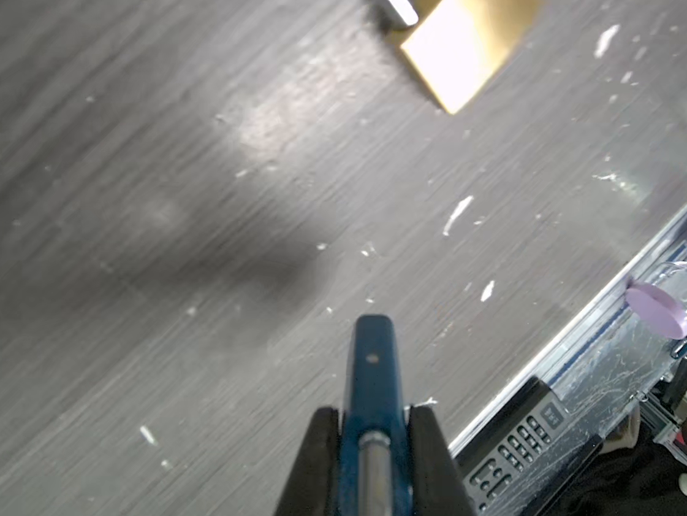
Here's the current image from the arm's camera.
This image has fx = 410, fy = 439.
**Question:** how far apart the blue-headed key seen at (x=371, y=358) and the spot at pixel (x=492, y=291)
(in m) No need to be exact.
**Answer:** 0.11 metres

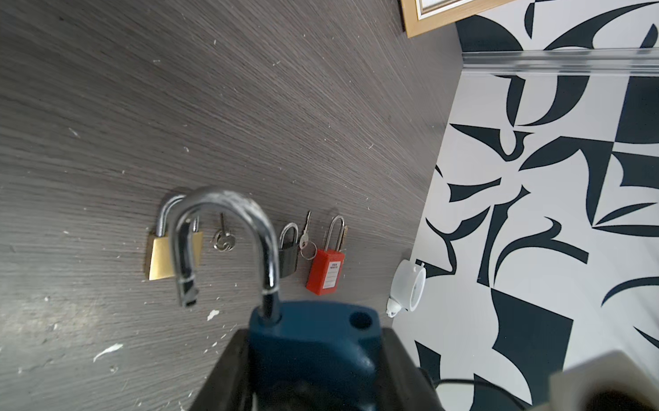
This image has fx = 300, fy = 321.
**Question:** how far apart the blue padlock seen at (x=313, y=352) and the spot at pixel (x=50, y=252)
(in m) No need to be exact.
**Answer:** 0.15 metres

